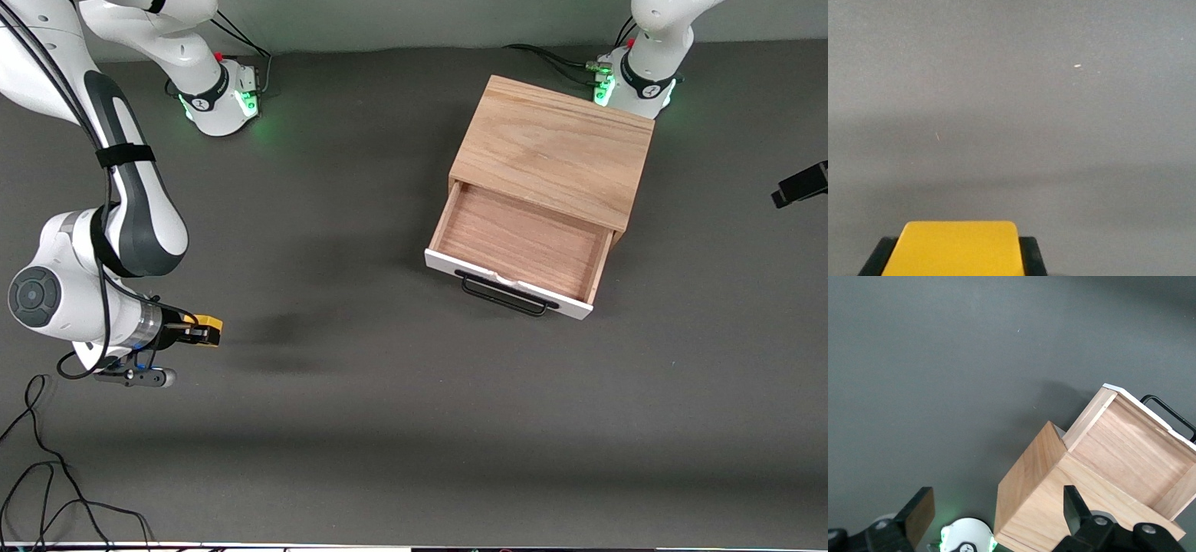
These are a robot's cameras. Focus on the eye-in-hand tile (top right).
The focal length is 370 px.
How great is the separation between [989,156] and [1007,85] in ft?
0.20

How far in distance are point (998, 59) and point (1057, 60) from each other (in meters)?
0.05

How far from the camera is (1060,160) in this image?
30.8cm

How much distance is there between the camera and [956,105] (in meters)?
0.29

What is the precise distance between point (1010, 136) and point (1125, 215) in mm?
119

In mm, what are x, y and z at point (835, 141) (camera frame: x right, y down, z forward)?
(-151, 3, 301)

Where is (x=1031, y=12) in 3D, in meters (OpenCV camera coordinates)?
(0.014, -0.095, 0.277)

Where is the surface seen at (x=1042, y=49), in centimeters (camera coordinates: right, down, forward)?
(2.3, -6.8, 28.4)

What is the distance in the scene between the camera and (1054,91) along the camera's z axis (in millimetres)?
292

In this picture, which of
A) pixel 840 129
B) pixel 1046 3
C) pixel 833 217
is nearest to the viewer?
pixel 1046 3

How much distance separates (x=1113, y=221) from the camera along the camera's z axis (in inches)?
12.72

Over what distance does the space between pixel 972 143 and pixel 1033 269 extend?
7.11 inches

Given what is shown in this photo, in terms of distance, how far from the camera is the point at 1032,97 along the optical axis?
0.962 ft

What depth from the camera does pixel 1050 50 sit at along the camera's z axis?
11.18 inches

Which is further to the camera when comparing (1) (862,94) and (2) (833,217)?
(2) (833,217)

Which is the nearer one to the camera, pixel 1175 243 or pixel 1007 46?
pixel 1007 46

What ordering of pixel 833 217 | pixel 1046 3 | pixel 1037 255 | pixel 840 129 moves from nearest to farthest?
pixel 1037 255
pixel 1046 3
pixel 840 129
pixel 833 217

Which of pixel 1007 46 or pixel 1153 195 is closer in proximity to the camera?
pixel 1007 46

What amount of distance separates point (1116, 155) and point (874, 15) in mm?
222

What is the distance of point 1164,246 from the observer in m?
0.33

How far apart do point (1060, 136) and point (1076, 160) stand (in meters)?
0.02

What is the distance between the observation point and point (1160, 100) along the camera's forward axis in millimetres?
296

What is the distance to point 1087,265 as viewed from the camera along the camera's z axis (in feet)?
1.10
